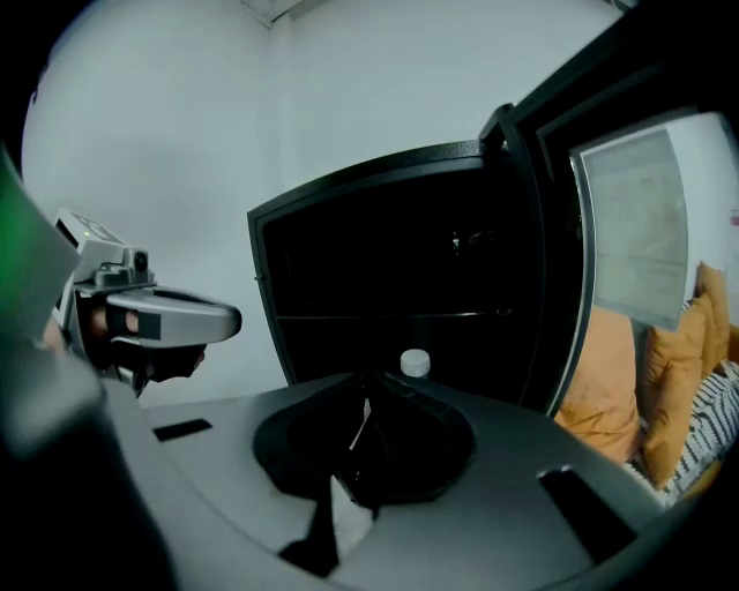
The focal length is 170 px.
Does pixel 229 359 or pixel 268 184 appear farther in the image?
pixel 268 184

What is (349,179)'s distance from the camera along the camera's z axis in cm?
17.5

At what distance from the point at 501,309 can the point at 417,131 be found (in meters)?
0.558

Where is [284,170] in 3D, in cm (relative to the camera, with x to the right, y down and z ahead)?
(-31.7, -44.8, 53.4)

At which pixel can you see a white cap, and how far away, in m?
(415, 364), 0.219 m

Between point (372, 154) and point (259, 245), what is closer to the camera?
point (259, 245)

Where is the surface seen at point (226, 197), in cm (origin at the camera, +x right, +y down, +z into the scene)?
(-49.8, -32.4, 46.3)

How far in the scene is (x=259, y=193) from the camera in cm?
57.8

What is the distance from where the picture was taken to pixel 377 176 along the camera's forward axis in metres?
0.165

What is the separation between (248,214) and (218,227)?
0.374m

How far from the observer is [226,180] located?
1.483 ft

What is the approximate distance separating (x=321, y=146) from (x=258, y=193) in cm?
31.3

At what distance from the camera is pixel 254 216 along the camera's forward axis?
0.234m

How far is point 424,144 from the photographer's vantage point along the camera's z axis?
0.411 metres

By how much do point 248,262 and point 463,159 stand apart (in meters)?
0.683

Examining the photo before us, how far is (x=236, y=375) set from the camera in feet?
1.536

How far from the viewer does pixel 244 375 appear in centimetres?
49.6

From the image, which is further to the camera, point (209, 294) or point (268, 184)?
point (268, 184)
